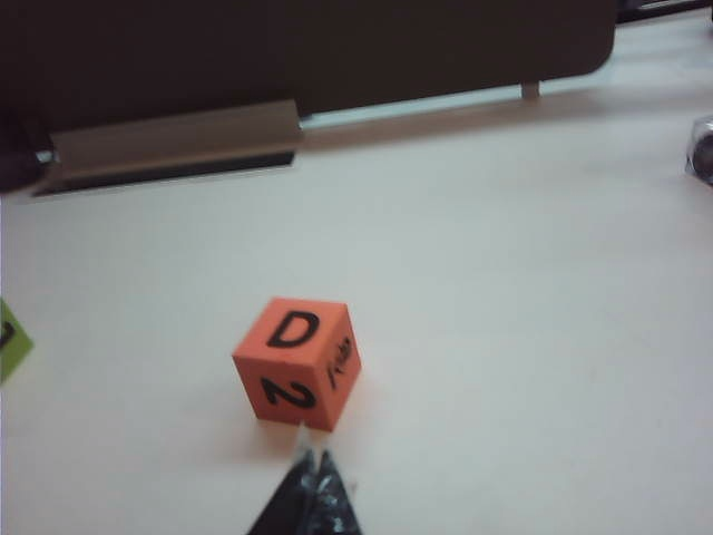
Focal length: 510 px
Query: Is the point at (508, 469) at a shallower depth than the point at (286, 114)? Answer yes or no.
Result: yes
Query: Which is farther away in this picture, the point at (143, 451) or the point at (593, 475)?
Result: The point at (143, 451) sits farther back.
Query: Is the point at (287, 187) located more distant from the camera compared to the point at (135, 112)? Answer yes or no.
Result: no
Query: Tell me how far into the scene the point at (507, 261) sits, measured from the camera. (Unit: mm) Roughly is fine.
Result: Somewhere near 400 millimeters.
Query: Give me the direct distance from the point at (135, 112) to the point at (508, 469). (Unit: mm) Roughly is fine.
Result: Roughly 713 millimeters.
